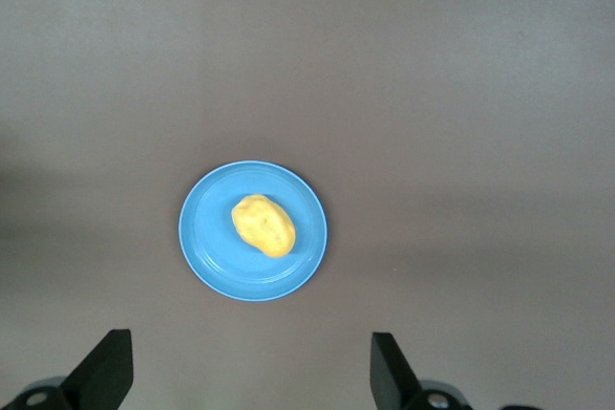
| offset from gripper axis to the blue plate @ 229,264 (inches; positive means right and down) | [-2, 3] |
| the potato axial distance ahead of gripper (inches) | 13 |
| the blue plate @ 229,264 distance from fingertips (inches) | 16 |
